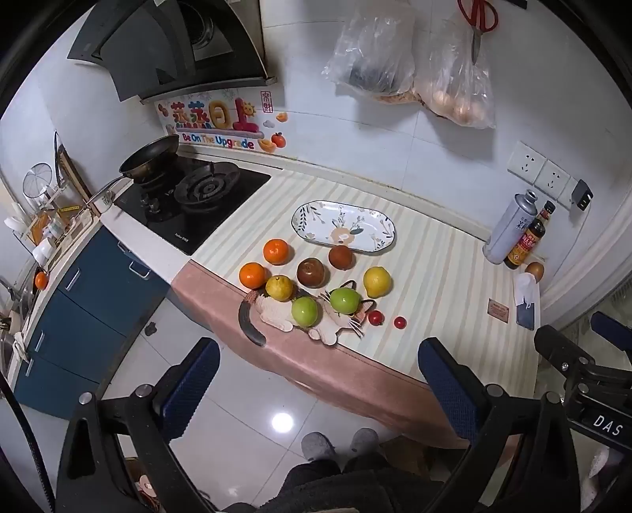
- Find a gas stove. Give the pixel, then the depth in cm.
- x=189, y=201, 71 cm
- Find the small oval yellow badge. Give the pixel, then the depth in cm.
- No small oval yellow badge in view, so I can't say.
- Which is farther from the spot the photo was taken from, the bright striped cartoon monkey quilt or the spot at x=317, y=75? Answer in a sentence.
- I don't see a bright striped cartoon monkey quilt.
- Can you see the cat-shaped mat? True or false?
- true
